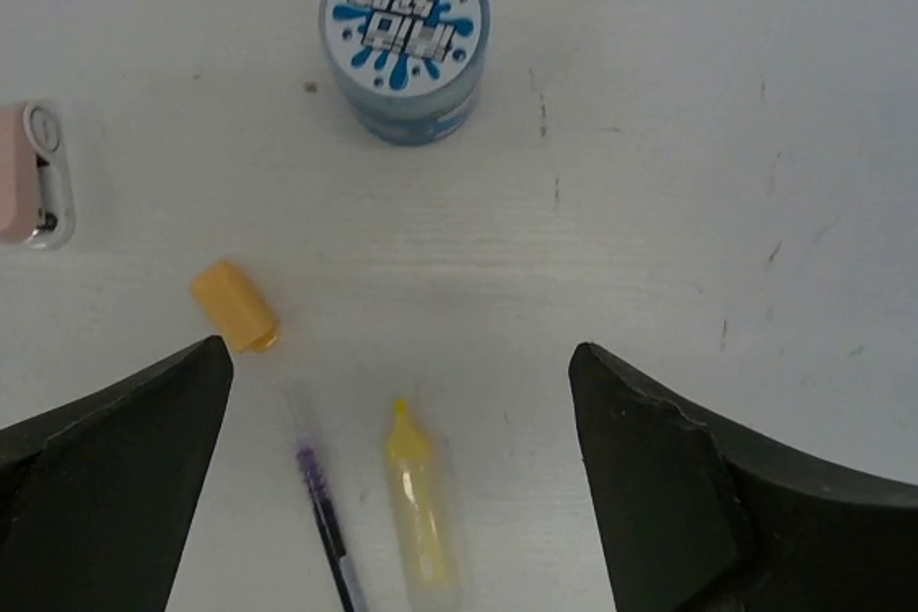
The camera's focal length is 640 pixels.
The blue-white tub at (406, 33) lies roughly 5 inches from the fingertips.
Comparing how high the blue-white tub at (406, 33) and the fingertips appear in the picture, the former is higher.
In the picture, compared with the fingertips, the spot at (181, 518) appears lower.
